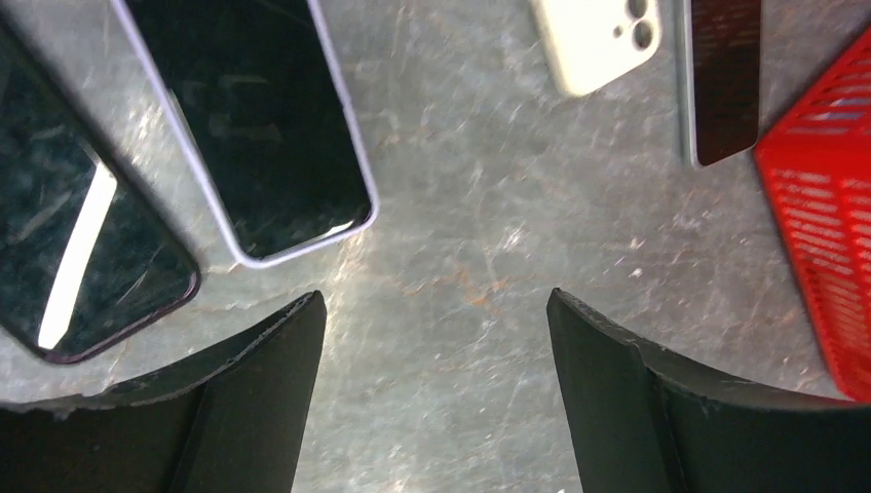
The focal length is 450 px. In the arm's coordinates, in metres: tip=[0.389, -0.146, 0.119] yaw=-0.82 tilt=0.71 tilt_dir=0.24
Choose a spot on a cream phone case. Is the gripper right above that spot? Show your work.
Cream phone case: pixel (600, 33)
Going straight down, the gripper lands at: (362, 233)
Offset right in the image ≈ 0.139 m
Offset up in the image ≈ 0.110 m
Image right, in the arm's axes = (cos(yaw), sin(yaw)) = (cos(-0.82), sin(-0.82)) = (0.682, -0.731)
Image up, in the arm's axes = (-sin(yaw), cos(yaw)) = (0.731, 0.682)
Move = offset right × image right + offset up × image up = 0.139 × (0.682, -0.731) + 0.110 × (0.731, 0.682) = (0.175, -0.027) m
New position = tip + move = (0.389, -0.146) + (0.175, -0.027) = (0.564, -0.173) m
Length of the move = √(0.175² + (-0.027)²) = 0.177 m
Lined up (within 0.02 m)? 0.177 ≥ 0.02, so no
